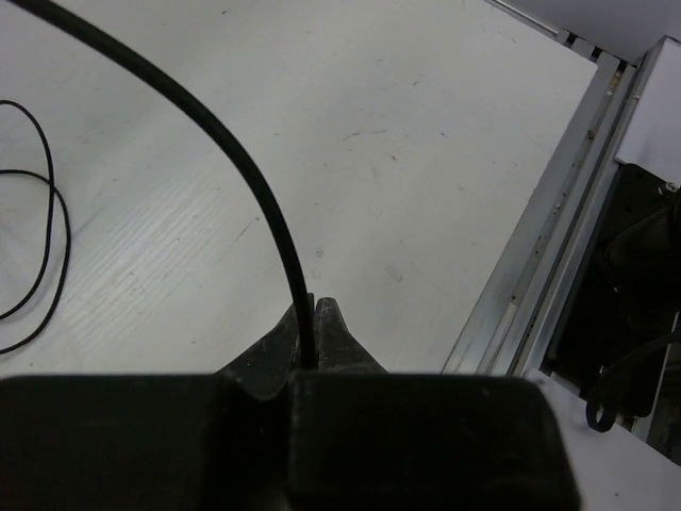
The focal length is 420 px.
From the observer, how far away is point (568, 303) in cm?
29.1

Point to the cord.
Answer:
[245,160]

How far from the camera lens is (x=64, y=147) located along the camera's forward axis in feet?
0.931

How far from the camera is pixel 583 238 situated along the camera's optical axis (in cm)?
32.1

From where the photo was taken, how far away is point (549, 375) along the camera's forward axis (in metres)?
0.274

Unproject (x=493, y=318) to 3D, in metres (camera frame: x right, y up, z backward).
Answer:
(0.111, -0.041, -0.288)

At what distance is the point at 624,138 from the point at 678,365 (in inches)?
7.81

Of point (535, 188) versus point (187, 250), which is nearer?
point (187, 250)

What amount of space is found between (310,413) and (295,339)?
2.72 inches

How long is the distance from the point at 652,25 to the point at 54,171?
0.561 m

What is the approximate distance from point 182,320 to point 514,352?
0.721 ft

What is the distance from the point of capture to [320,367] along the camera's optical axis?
0.084m

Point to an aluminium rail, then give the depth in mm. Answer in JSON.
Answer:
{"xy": [532, 277], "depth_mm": 312}

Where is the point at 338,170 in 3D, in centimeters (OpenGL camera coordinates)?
(0.5, 6.6, -31.0)

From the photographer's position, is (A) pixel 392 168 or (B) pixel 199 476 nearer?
(B) pixel 199 476

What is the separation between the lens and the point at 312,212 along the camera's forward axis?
0.293 meters

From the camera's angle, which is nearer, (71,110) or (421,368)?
(421,368)

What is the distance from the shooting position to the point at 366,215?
0.298m

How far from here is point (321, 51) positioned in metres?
0.355
